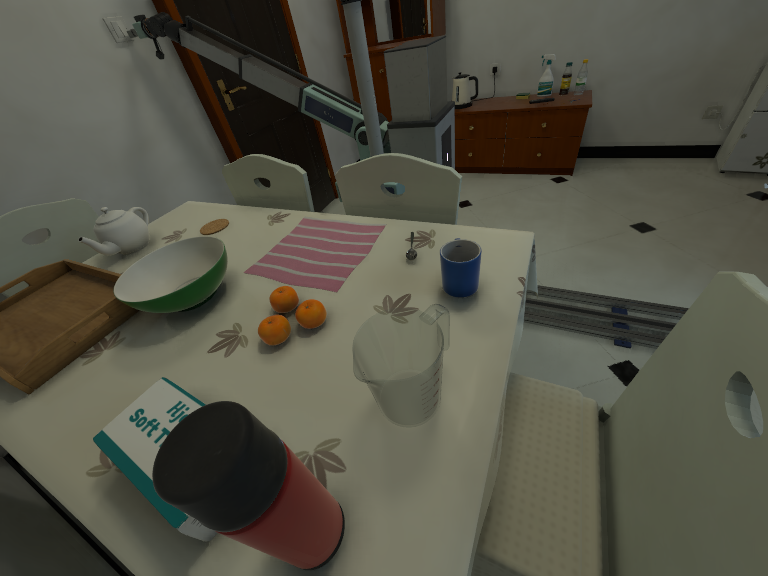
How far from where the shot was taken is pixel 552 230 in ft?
6.578

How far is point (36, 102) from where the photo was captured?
1209mm

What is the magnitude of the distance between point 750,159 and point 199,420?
3281 millimetres

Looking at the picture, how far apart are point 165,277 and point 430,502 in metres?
0.821

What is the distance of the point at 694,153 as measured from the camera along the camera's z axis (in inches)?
93.71

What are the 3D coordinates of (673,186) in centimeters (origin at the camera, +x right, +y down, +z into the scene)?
(201.5, -70.7, 215.8)

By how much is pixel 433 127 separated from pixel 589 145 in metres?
2.310

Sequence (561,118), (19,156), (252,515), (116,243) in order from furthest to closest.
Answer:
(561,118) > (19,156) > (116,243) > (252,515)

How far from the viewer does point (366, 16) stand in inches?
105.59

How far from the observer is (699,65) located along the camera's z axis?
6.851 feet

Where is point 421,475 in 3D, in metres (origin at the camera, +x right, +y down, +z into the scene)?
(0.050, 0.251, 0.414)

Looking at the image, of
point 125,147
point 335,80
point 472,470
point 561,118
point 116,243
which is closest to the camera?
point 472,470

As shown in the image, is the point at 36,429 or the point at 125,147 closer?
the point at 36,429

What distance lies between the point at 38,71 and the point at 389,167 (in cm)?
146.7

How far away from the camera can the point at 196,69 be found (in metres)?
1.594

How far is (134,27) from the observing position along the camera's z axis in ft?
4.330

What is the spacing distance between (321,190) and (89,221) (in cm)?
167.6

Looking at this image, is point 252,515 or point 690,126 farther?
point 690,126

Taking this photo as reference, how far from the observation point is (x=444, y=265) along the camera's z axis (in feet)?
1.995

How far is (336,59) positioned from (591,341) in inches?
115.80

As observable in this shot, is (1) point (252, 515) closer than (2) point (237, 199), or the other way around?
(1) point (252, 515)

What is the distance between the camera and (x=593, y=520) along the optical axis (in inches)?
22.42

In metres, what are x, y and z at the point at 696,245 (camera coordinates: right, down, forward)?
(1.713, -0.233, 1.699)
